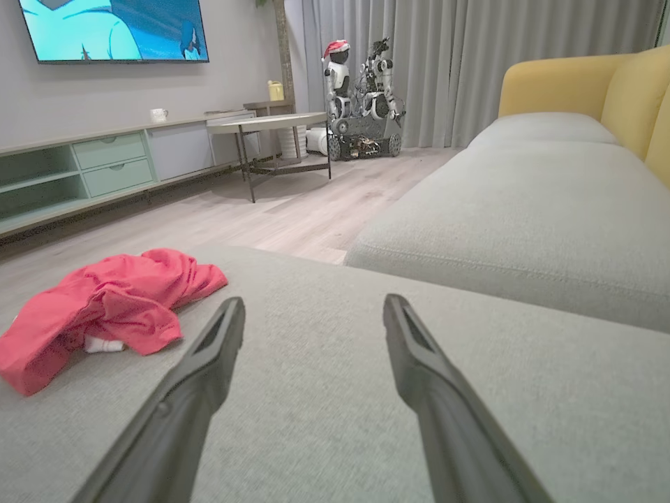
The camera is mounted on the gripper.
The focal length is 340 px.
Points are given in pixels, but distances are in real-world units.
What's the spatial distance between pixel column 140, row 181 and pixel column 481, row 101?
Answer: About 290.4 cm
Give me the depth of pixel column 103, row 413.
Answer: About 23.5 cm
depth check: pixel column 490, row 276 vs pixel column 310, row 462, which is farther
Answer: Pixel column 490, row 276
Answer this for the image: pixel column 140, row 181 closer to the camera than pixel column 645, row 339? (yes/no)
Answer: No
How far does pixel column 439, row 442 sit from pixel column 103, row 413?
Answer: About 27.1 cm
How much distance separates the camera from pixel column 481, row 101?
Answer: About 325.4 cm
